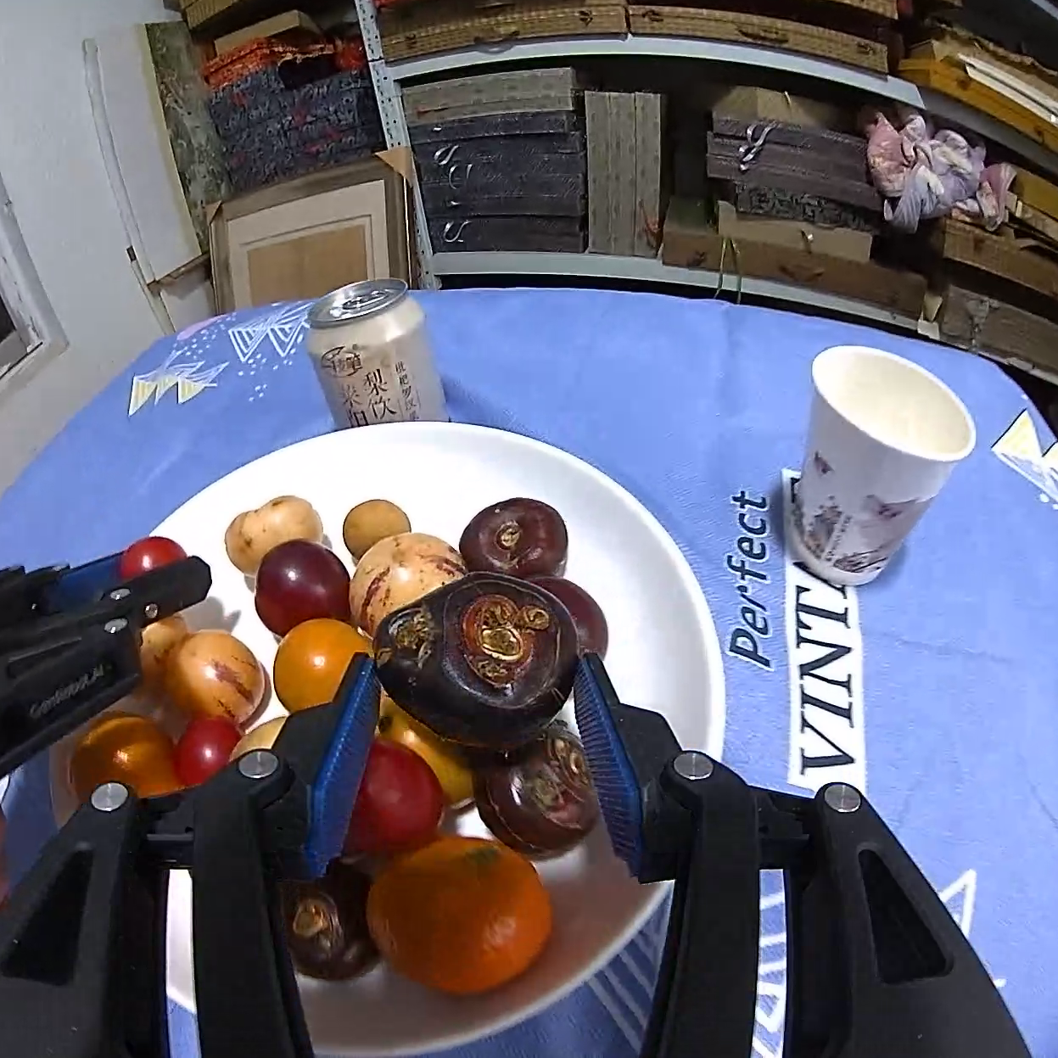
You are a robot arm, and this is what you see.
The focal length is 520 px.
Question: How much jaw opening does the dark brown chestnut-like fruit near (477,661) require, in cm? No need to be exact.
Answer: 4 centimeters

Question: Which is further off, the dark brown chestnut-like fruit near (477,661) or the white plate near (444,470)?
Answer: the white plate

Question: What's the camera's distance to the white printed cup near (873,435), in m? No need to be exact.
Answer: 0.14 meters

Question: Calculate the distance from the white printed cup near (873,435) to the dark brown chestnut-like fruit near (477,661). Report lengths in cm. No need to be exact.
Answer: 15 centimeters

